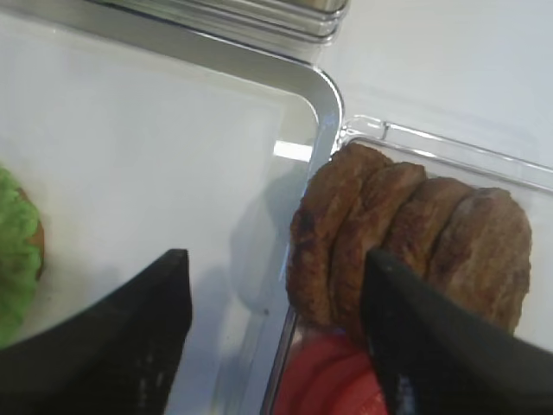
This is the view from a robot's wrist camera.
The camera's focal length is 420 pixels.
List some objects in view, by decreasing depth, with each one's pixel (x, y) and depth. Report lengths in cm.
1. metal tray: [134, 138], 24.0 cm
2. red tomato slice: [318, 353], 22.2 cm
3. clear plastic container: [530, 184], 21.4 cm
4. red tomato slice: [317, 398], 21.4 cm
5. brown burger patty: [480, 260], 19.2 cm
6. brown burger patty: [414, 231], 18.0 cm
7. brown burger patty: [367, 224], 17.5 cm
8. brown burger patty: [331, 193], 17.1 cm

